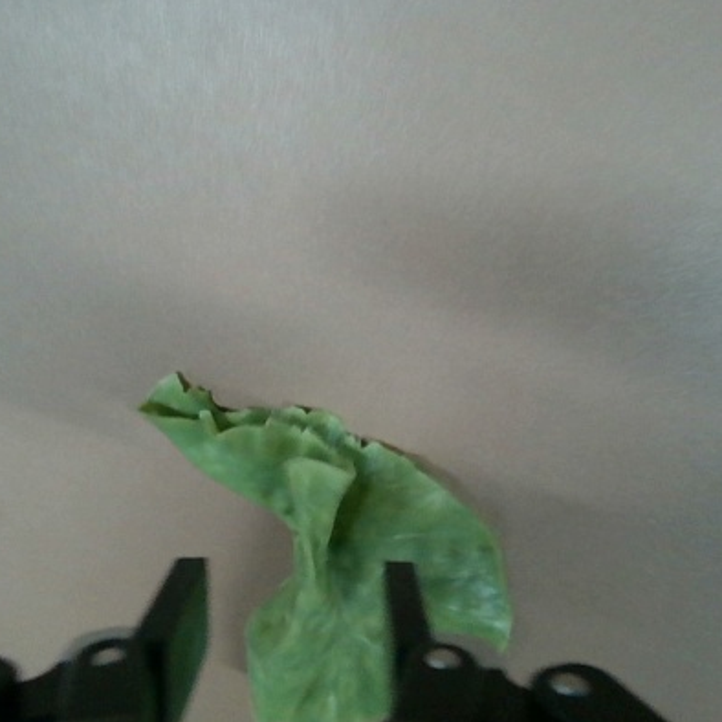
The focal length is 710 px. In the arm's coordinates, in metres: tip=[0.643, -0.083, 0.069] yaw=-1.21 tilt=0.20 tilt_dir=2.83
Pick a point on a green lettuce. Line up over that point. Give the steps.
Green lettuce: pixel (358, 504)
Where the gripper would land: (326, 509)
Error right in the picture ≈ 0.009 m
Error up in the picture ≈ -0.004 m
Picture right, in the arm's axes = (cos(yaw), sin(yaw)) = (cos(-1.21), sin(-1.21)) = (0.353, -0.936)
Picture up, in the arm's axes = (-sin(yaw), cos(yaw)) = (0.936, 0.353)
Move = error right × picture right + error up × picture up = 0.009 × (0.353, -0.936) + (-0.004) × (0.936, 0.353) = (-0.001, -0.010) m
Goal = tip + move = (0.643, -0.083) + (-0.001, -0.010) = (0.642, -0.093) m
Length of the move = √((-0.001)² + (-0.010)²) = 0.010 m
Already lined up (within 0.02 m)? 0.010 < 0.02, so yes
